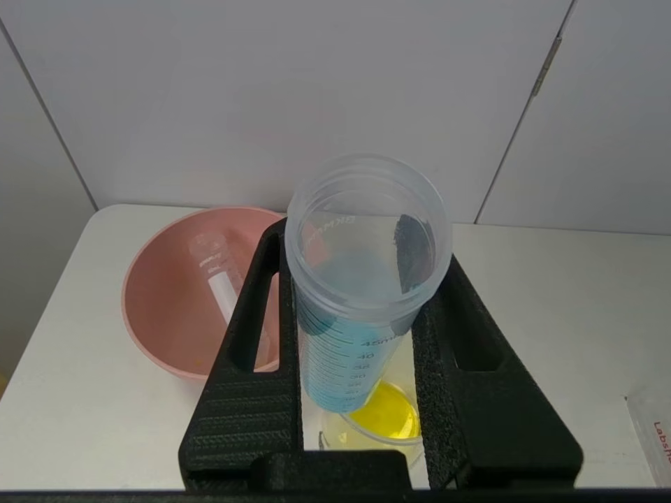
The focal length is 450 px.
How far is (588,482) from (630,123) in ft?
0.901

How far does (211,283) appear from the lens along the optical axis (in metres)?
0.346

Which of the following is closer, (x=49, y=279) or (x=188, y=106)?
(x=188, y=106)

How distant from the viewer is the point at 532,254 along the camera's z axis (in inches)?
17.83

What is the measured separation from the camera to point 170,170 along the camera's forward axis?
16.54 inches

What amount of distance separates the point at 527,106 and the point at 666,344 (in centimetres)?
24.0

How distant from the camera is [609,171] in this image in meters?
0.409

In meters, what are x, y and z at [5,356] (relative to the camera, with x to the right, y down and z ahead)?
(-0.627, 0.200, 0.819)

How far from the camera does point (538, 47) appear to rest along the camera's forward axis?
31.8cm

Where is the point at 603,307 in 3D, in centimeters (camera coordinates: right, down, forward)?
(24.3, 5.0, 42.1)

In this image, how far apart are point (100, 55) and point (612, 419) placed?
0.479 metres

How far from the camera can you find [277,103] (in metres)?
0.358

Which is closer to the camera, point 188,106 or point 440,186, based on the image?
point 188,106

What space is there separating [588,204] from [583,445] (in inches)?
8.68

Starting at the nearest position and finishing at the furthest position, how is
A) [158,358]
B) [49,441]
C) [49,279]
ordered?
[158,358] → [49,441] → [49,279]

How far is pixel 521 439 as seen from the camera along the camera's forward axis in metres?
0.067

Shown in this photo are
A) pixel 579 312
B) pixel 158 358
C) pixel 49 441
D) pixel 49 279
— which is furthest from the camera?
pixel 49 279

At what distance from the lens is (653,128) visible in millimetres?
371

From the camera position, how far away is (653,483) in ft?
1.091

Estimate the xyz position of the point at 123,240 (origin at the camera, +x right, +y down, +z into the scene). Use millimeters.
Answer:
(-210, -11, 433)

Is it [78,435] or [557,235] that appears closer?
[78,435]

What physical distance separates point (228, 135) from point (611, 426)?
1.263 ft
